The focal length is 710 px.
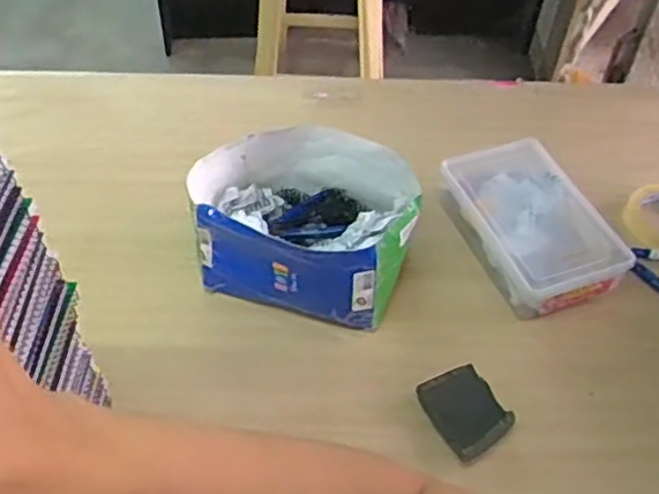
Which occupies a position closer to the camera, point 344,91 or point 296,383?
point 296,383

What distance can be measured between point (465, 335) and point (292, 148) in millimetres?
329

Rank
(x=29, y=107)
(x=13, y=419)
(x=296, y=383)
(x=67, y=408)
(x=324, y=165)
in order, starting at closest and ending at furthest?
1. (x=13, y=419)
2. (x=67, y=408)
3. (x=296, y=383)
4. (x=324, y=165)
5. (x=29, y=107)

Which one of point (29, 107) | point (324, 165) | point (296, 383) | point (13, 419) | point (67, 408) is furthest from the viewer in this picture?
point (29, 107)

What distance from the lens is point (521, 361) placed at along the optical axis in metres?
0.875

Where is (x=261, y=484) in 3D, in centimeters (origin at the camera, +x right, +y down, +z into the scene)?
(-3.2, 11.2, 33.7)

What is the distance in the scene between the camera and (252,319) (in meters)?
0.871

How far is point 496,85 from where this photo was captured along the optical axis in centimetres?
121.1

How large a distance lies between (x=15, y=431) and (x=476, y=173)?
33.57 inches

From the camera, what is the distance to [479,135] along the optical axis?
4.125ft

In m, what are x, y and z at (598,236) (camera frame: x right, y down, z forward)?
(0.348, -0.014, 0.934)

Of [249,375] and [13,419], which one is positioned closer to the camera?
[13,419]

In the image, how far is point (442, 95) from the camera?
124.2 centimetres

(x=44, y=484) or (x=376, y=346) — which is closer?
(x=44, y=484)

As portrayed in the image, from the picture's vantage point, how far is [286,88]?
3.835 ft

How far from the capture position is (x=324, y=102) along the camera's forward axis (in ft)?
3.930

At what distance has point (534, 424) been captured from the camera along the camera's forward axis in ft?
2.722

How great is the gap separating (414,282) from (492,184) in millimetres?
215

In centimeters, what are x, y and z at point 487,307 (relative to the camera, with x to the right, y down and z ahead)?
(20.3, 7.8, 92.5)

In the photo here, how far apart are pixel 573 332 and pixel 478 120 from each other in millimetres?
475

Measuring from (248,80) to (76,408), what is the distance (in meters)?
0.928

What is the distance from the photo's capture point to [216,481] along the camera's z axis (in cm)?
32.5

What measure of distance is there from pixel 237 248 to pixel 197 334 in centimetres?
12.0
